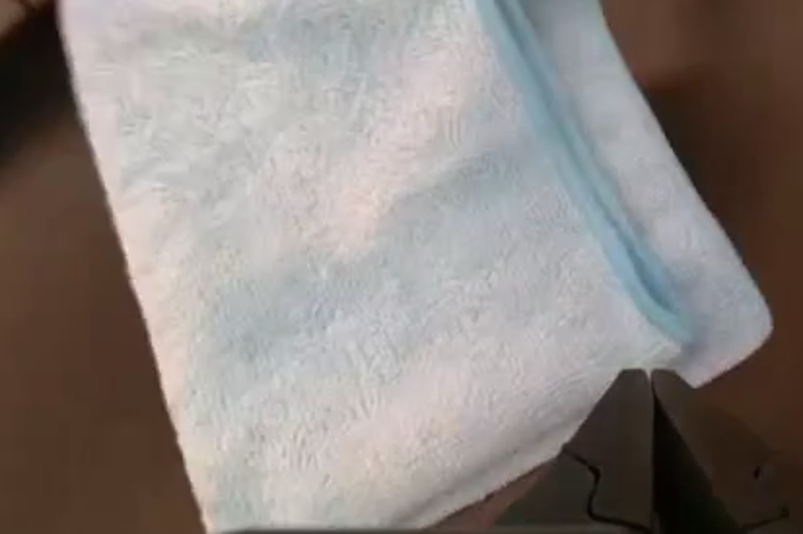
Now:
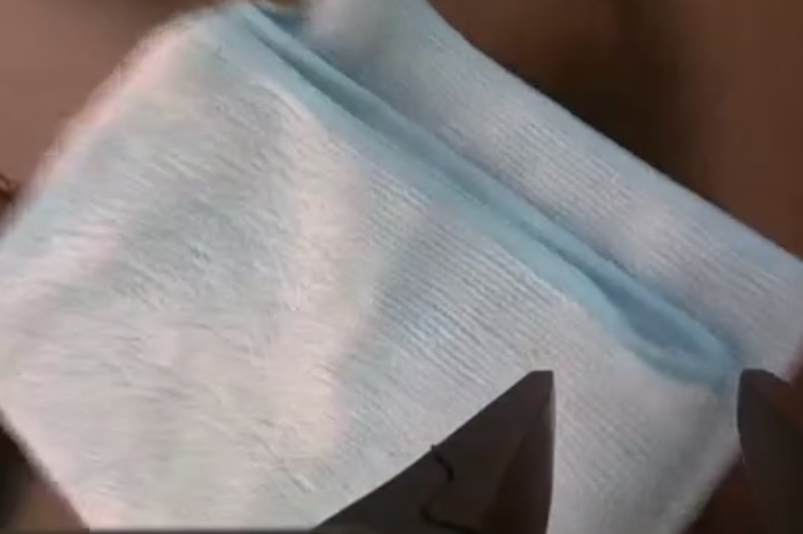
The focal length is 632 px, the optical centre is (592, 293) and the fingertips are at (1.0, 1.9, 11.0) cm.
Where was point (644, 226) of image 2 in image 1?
[671, 226]
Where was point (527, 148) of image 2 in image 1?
[614, 125]
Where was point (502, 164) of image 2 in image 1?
[591, 125]
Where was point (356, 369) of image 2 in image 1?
[405, 209]
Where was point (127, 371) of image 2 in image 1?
[212, 111]
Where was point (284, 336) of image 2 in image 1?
[359, 155]
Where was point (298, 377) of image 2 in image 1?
[356, 191]
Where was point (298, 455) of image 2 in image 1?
[325, 249]
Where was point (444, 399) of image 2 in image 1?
[463, 266]
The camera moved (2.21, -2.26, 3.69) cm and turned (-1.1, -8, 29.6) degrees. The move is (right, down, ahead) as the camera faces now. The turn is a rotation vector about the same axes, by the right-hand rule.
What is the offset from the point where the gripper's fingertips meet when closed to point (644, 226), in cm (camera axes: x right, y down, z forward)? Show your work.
In image 1: (671, 226)
Lens distortion: small
Corrected for the turn = (671, 226) rotated by (1.1, 8, -29.6) degrees = (711, 159)
Disparity in x = 711 - 644 = 67 px
Pixels from centre = 711 - 592 = 119 px
Depth = (focal length * move right - pixels from centre * move ahead) / disparity = (632 * 2.21 - 119 * 3.69) / 67 = (1396.72 - 439.11) / 67 = 957.61 / 67 = 14.3 cm
Right of the camera = (x - centre x) * depth / focal length = (644 - 592) * 14.3 / 632 = 1.2 cm
Down from the camera = (y - centre y) * depth / focal length = (226 - 293) * 14.3 / 632 = -1.5 cm
From the fingertips = (right, down, depth) - fingertips = (1.2, -1.5, 14.3) - (1.0, 1.9, 11.0) = (0.2, -3.4, 3.3) cm
Between the fingers? no
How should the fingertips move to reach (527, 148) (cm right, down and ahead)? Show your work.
In image 1: (614, 125)
Lens distortion: small
Corrected for the turn = (614, 125) rotated by (1.1, 8, -29.6) degrees = (609, 100)
Disparity in x = 609 - 527 = 82 px
Pixels from centre = 609 - 592 = 17 px
Depth = (focal length * move right - pixels from centre * move ahead) / disparity = (632 * 2.21 - 17 * 3.69) / 82 = (1396.72 - 62.73) / 82 = 1333.99 / 82 = 16.3 cm
Right of the camera = (x - centre x) * depth / focal length = (527 - 592) * 16.3 / 632 = -1.7 cm
Down from the camera = (y - centre y) * depth / focal length = (148 - 293) * 16.3 / 632 = -3.7 cm
From the fingertips = (right, down, depth) - fingertips = (-1.7, -3.7, 16.3) - (1.0, 1.9, 11.0) = (-2.7, -5.6, 5.3) cm
Between the fingers? no
